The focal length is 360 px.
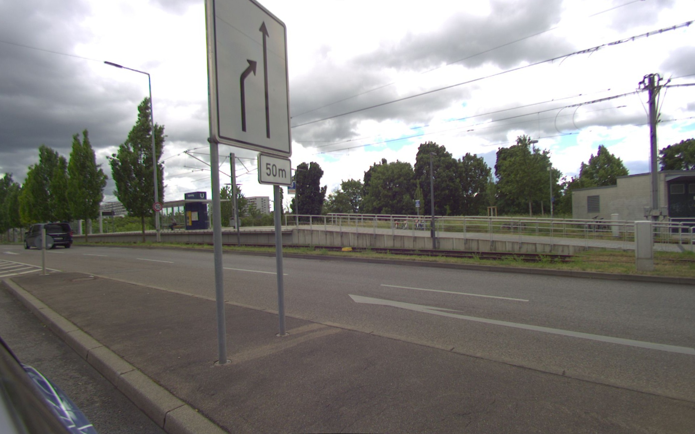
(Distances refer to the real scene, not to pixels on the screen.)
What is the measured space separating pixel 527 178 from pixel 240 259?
973 inches

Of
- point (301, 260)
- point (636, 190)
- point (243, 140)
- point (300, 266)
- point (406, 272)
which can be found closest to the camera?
point (243, 140)

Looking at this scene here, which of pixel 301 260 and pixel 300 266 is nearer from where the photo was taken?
pixel 300 266

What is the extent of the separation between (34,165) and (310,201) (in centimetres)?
3462

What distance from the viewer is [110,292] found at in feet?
23.6

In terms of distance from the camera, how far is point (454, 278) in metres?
8.82

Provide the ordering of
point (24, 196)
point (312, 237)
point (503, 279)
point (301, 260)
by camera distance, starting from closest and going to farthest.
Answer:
point (503, 279)
point (301, 260)
point (312, 237)
point (24, 196)

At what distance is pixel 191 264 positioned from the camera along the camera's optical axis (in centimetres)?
1325

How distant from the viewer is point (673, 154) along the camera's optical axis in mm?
40543

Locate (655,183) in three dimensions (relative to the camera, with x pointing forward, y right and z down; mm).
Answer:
(23110, 20030, -1979)

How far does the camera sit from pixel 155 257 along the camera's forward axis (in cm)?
1623

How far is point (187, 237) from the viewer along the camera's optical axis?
32.4 meters

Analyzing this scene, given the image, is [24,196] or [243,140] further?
[24,196]

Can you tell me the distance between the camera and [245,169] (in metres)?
32.3

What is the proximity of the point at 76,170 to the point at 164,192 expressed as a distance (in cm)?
1149

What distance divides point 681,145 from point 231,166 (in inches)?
1916

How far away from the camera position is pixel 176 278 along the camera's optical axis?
9.95 m

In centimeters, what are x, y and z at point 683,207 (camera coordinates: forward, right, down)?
(2241, 2120, -49)

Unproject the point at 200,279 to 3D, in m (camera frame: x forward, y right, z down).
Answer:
(9.62, -3.78, 1.65)

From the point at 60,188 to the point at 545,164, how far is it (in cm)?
4405

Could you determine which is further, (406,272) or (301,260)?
(301,260)

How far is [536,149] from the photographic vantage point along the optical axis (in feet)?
99.3

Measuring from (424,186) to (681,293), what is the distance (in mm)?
38979
